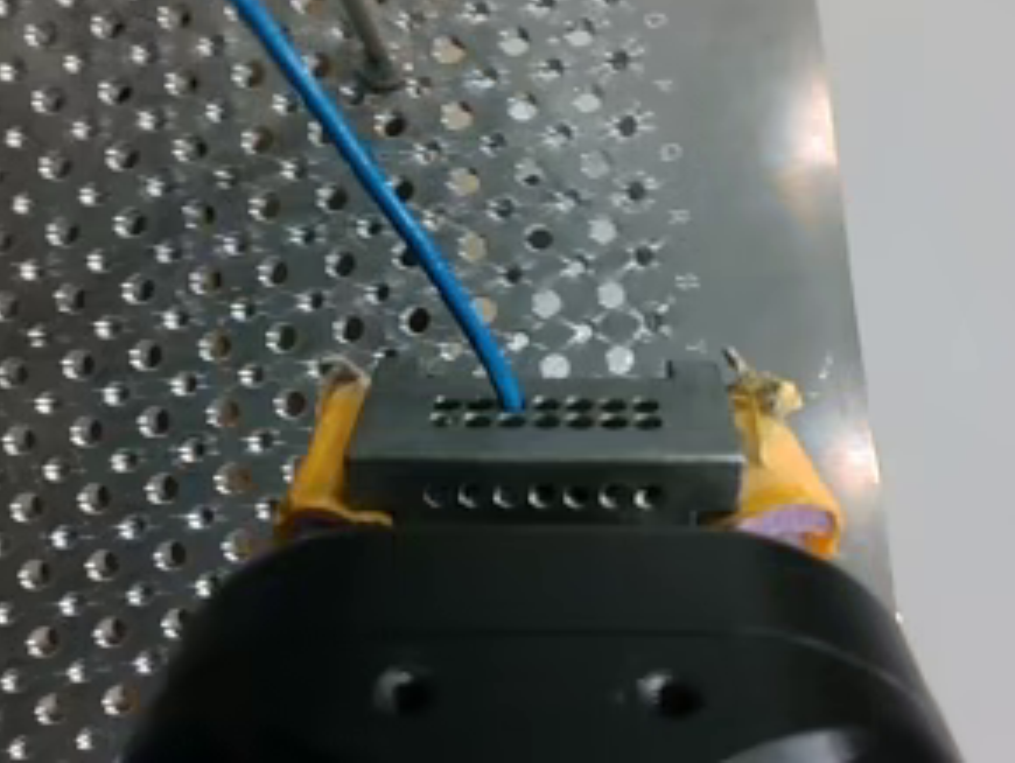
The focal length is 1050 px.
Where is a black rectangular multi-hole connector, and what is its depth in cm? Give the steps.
Location: (614, 453)
Edges: (351, 442), (736, 442)
Apparent size = 736 - 351 = 385 px
Real size: about 4.1 cm
Distance from the camera = focal length * real size / apparent size = 1050 * 4.1 / 385 = 11.2 cm
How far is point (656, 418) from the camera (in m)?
0.12
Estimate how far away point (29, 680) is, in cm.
31.7
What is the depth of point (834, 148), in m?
0.33
